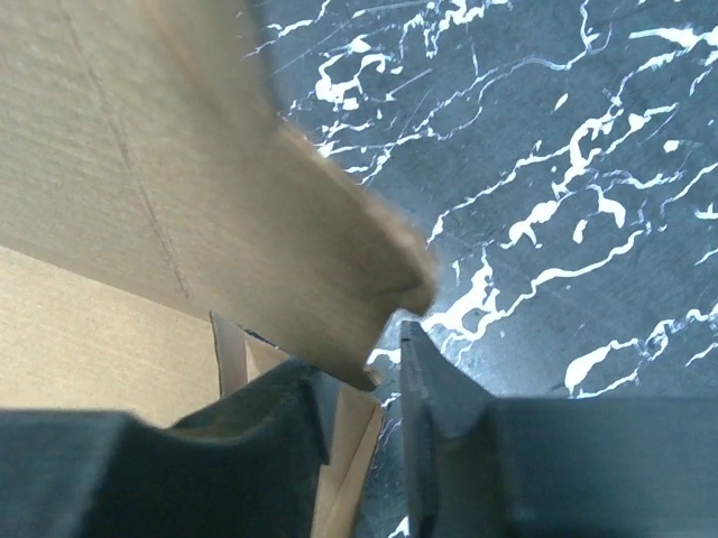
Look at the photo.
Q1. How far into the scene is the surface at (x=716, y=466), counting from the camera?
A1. Depth: 29 millimeters.

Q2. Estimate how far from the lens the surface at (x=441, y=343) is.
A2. Its depth is about 219 millimeters.

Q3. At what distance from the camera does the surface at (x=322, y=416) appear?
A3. About 115 millimeters.

